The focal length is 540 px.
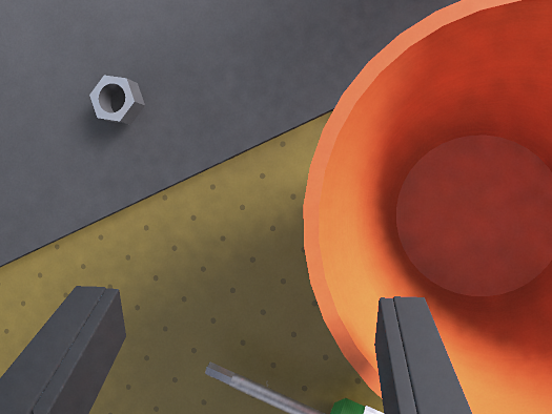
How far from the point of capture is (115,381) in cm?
21.5

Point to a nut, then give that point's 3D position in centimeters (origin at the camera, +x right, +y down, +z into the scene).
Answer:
(106, 94), at (-6.4, -4.3, 20.7)

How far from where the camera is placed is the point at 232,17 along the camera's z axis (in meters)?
0.200

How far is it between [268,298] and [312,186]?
4.12 inches

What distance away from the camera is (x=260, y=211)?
0.201 m

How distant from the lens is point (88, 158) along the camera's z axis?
214mm

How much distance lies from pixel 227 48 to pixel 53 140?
7.9 centimetres

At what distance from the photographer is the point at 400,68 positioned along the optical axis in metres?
0.104

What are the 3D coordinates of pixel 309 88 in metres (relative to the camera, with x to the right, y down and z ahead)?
(0.012, -0.042, 0.193)

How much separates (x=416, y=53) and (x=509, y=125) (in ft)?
0.249

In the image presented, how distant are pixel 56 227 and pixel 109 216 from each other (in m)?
0.022

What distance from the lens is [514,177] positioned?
0.176m

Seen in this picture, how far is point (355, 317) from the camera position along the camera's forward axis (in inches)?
4.28

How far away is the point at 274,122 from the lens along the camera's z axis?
0.196 meters

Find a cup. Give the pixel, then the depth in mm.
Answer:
[494, 208], 177 mm

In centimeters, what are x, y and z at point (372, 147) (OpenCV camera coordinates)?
(2.3, -1.4, 12.7)
